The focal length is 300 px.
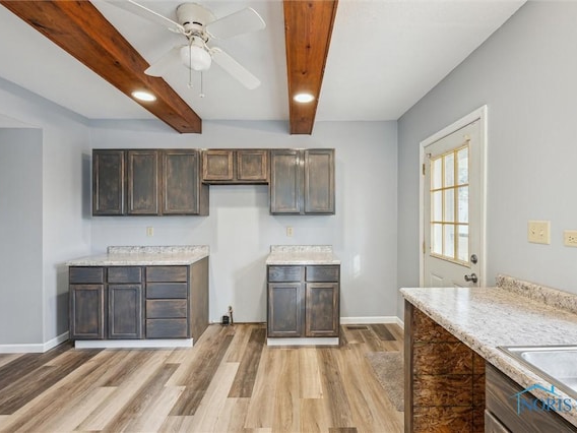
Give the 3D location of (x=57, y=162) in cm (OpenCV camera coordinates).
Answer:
(-250, -59, 335)

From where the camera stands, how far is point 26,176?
10.3 ft

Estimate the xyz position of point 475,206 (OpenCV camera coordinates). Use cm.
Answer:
(139, -7, 217)

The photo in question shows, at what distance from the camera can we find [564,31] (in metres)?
1.47

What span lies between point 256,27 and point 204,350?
9.53 feet

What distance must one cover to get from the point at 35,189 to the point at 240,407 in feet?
9.63

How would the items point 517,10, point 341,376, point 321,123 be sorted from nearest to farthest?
point 517,10 → point 341,376 → point 321,123

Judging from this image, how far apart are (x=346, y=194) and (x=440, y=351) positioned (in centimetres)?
241

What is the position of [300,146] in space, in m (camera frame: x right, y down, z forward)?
(0.16, -0.89, 3.84)

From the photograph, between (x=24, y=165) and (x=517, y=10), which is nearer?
(x=517, y=10)

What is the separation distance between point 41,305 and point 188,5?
3.22 meters

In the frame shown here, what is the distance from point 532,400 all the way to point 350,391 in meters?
1.70

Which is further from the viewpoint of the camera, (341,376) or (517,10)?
(341,376)

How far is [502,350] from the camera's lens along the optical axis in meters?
1.00

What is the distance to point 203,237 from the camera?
386cm

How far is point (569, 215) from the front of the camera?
1446 mm

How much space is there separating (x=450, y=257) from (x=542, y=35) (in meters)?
1.66

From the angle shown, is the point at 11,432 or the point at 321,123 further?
the point at 321,123

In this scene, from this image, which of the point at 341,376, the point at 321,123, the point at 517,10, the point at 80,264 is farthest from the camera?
the point at 321,123

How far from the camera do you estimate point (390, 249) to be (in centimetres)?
383

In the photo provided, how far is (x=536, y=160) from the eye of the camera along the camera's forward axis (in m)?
1.65

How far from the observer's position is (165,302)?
3.15m

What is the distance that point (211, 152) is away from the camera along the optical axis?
3563mm
